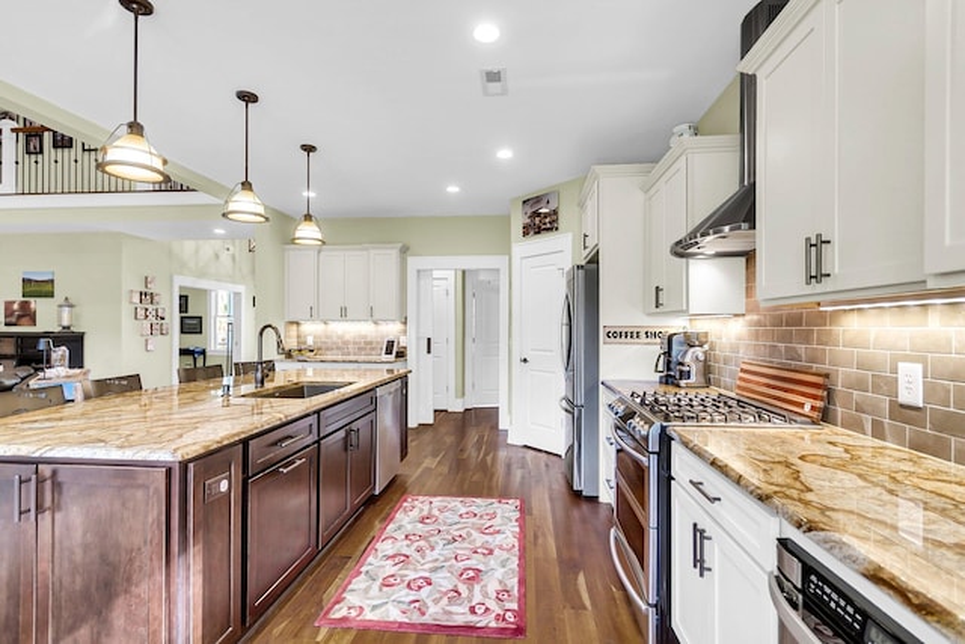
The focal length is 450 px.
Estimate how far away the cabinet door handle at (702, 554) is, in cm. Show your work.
Edges: (703, 528), (703, 577)
Actual size ≈ 16.1 cm
Apparent size = 577 - 528 = 49 px
Depth = focal length * actual size / apparent size = 450 * 16.1 / 49 = 147.9 cm
